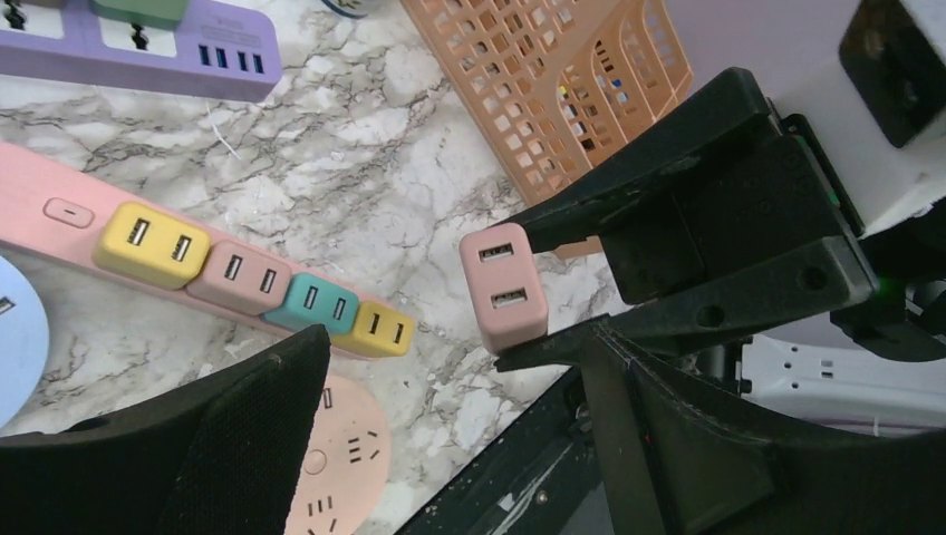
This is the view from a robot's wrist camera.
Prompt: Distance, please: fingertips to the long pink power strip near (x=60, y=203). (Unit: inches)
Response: It's 8.5 inches.

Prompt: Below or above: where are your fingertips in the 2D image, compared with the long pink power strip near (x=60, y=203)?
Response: In the 2D image, the fingertips are below the long pink power strip near (x=60, y=203).

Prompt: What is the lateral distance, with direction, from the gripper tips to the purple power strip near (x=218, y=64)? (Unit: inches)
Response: Approximately 5.8 inches to the left.

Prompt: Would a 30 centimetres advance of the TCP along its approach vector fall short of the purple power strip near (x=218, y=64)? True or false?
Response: false

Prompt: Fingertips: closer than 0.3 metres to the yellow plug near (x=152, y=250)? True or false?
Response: true

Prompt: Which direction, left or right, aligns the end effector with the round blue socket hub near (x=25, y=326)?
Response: My answer: left.

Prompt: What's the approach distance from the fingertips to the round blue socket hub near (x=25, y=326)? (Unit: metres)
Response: 0.041 metres ahead.

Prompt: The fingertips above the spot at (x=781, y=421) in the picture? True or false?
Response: True.

